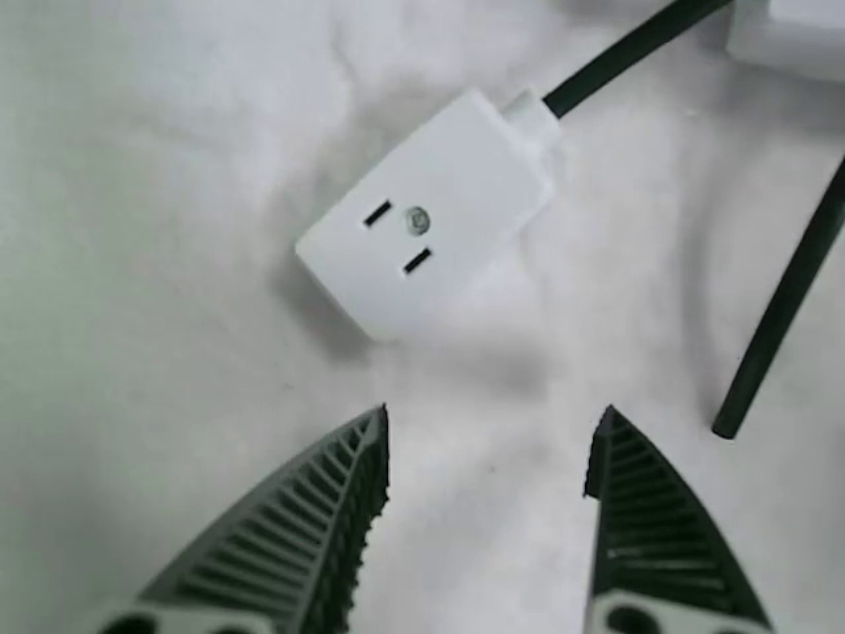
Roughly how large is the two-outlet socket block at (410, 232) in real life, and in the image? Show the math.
Physical size ≈ 4.9 cm
Opposite edges: (339, 304), (542, 102)
Apparent size = sqrt((542 - 339)^2 + (304 - 102)^2) = 286 px
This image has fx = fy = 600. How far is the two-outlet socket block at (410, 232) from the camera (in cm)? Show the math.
Distance from the camera = focal length * physical size / apparent size = 600 * 4.9 / 286 = 10.3 cm
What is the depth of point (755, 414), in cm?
12.3
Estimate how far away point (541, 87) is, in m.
0.114
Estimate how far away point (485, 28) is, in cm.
11.2
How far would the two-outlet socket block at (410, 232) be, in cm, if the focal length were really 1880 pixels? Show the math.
Distance from the camera = focal length * physical size / apparent size = 1880 * 4.9 / 286 = 32.2 cm
